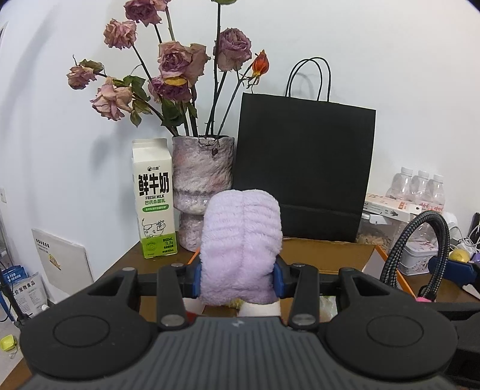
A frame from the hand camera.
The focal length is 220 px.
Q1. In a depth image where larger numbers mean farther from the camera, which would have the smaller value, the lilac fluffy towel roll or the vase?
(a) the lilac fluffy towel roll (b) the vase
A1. a

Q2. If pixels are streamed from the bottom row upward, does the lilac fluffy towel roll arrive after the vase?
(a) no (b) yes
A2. a

